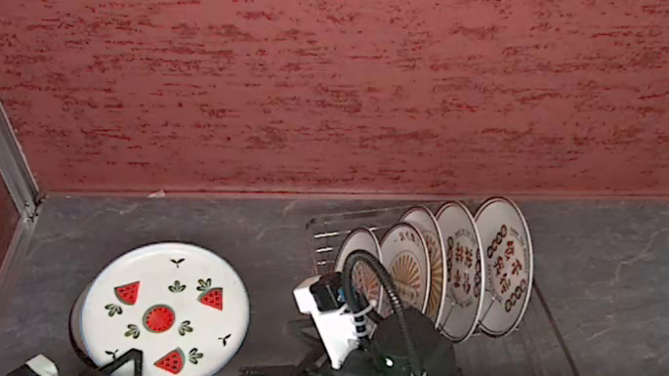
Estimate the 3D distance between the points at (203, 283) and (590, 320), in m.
0.593
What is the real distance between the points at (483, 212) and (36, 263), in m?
0.721
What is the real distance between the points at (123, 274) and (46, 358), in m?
0.149
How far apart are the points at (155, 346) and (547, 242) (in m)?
0.679
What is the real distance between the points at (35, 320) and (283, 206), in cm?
44.5
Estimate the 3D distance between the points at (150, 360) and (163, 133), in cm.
46.7
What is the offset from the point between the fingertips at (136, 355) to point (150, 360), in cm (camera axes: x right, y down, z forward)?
2.0, 0.6, -0.6
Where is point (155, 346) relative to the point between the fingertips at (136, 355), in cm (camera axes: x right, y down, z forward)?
2.2, -1.0, 0.7
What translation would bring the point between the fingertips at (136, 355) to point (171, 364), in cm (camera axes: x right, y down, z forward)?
4.4, 1.1, -0.4
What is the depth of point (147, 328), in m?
0.889
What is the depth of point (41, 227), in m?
1.214
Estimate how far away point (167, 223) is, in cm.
122.0
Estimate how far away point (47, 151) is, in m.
1.214
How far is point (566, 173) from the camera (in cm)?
124.4
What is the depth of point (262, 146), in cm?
119.9
